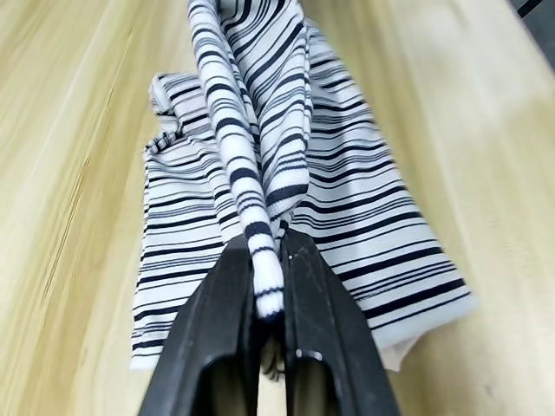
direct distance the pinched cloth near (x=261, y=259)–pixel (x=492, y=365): 14cm
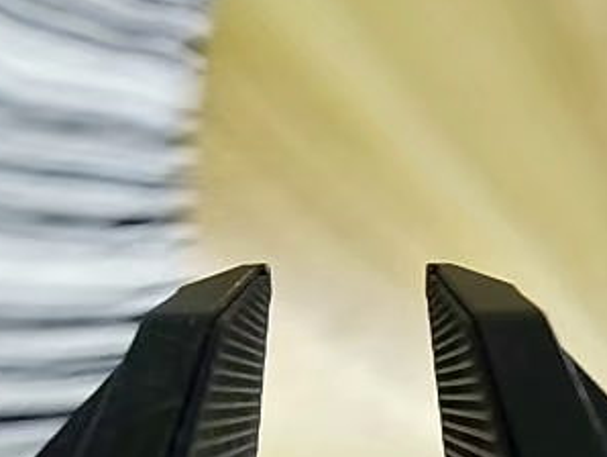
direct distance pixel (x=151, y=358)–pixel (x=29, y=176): 6cm
